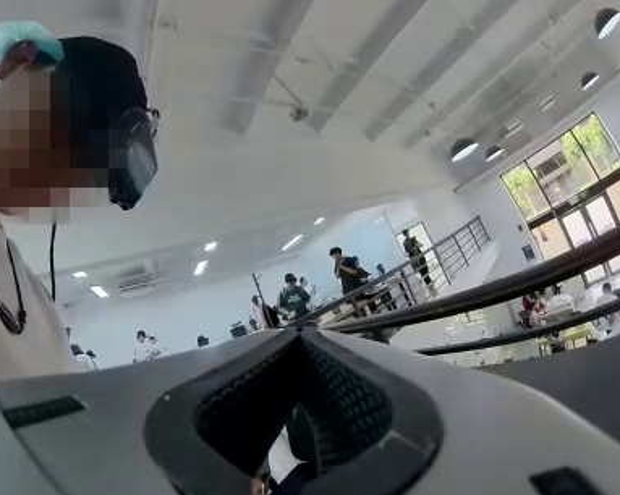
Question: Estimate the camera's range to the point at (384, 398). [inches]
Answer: 2.8 in.

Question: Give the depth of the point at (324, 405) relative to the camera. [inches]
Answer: Roughly 3.7 in.

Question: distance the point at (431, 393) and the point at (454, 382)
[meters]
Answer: 0.010 m

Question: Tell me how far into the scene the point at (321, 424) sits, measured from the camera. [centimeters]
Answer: Approximately 9.4 cm.

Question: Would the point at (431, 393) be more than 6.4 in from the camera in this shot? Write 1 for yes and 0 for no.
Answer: 0

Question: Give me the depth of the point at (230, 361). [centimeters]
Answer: 8.3 cm, roughly.

